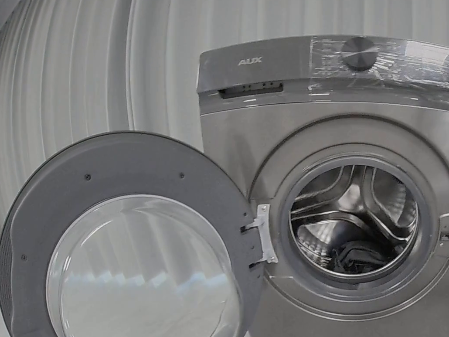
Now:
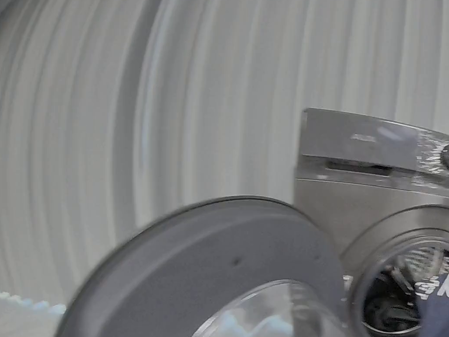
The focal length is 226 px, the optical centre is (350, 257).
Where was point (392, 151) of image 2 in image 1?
[281, 64]
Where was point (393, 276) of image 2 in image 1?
[371, 218]
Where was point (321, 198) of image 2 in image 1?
[222, 129]
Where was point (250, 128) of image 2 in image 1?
hidden
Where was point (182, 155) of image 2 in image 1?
[168, 125]
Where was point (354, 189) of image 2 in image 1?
[249, 113]
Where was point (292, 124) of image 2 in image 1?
hidden
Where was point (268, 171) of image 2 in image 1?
hidden
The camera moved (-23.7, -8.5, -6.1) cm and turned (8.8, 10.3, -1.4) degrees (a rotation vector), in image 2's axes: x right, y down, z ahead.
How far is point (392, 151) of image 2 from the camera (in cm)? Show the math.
Same point in image 1: (281, 64)
Lens distortion: too large to triangulate
Depth: about 37.4 cm
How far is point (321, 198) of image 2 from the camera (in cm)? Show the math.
Same point in image 1: (222, 129)
Lens distortion: too large to triangulate
Depth: about 38.9 cm
